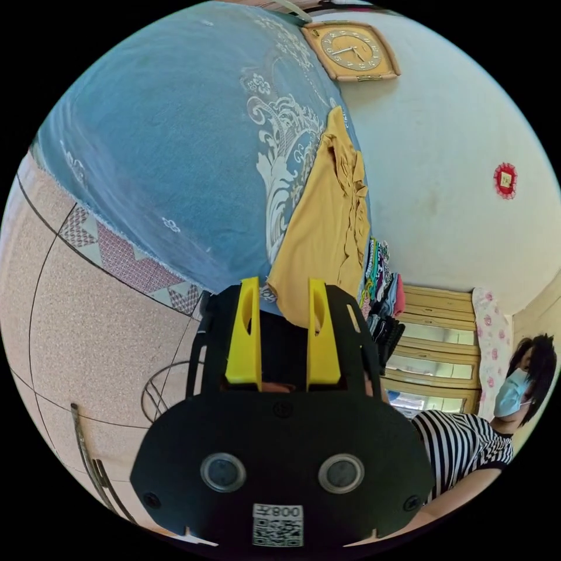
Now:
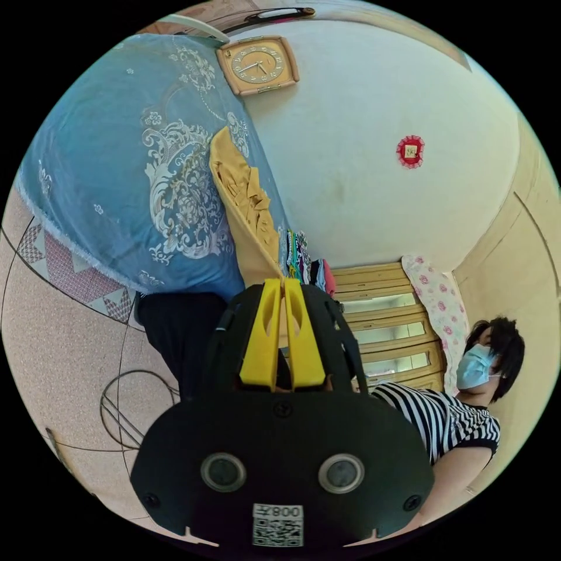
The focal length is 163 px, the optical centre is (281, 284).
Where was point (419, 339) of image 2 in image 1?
[465, 384]
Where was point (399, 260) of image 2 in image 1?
[470, 292]
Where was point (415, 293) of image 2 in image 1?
[476, 333]
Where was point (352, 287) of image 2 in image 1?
[419, 310]
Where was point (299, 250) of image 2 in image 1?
[380, 264]
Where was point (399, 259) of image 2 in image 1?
[470, 290]
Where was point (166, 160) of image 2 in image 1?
[284, 152]
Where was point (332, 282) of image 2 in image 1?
[402, 301]
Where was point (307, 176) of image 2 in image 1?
[402, 184]
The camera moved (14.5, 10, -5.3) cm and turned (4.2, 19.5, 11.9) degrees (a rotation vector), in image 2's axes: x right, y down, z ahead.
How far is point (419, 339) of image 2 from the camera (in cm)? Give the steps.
Match in image 1: (465, 384)
Lens distortion: too large to triangulate
Depth ≈ 144.2 cm
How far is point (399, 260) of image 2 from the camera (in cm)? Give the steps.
Match in image 1: (470, 292)
Lens distortion: too large to triangulate
Depth ≈ 194.1 cm
